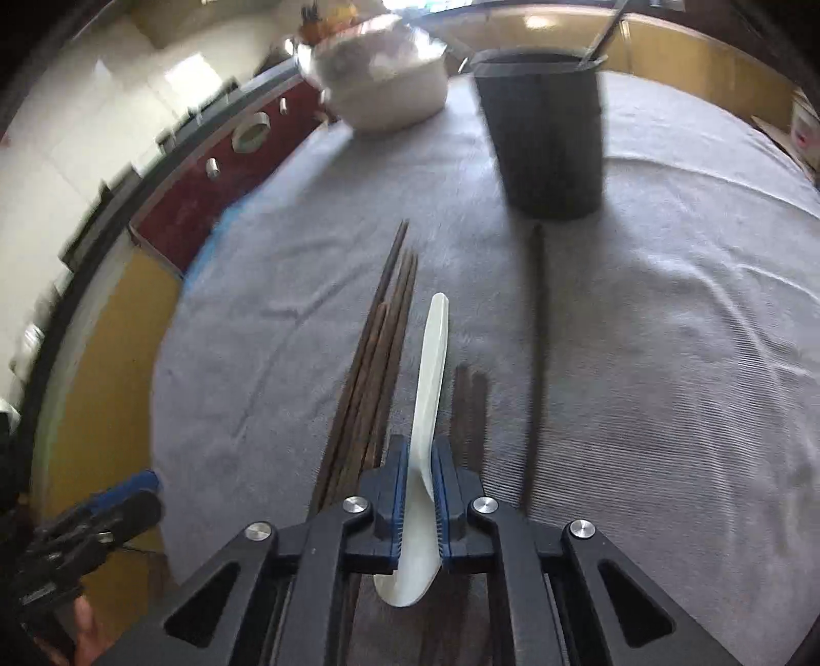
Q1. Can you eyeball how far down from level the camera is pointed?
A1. 52 deg.

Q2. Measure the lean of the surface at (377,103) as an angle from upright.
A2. 17 deg.

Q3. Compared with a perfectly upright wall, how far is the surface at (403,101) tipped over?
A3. 16 deg.

